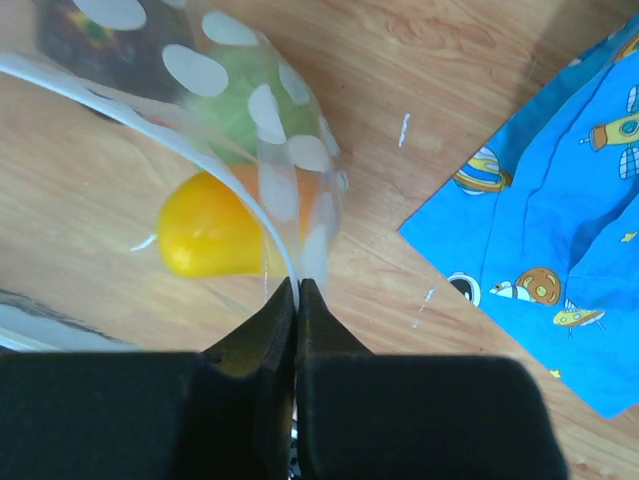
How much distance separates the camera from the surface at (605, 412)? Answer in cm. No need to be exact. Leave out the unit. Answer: 35
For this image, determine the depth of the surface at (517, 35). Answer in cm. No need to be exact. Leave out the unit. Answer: 28
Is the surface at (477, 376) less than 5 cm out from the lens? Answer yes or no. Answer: Yes
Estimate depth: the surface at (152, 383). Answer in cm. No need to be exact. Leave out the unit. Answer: 3
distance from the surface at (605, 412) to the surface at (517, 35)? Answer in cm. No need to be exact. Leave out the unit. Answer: 34
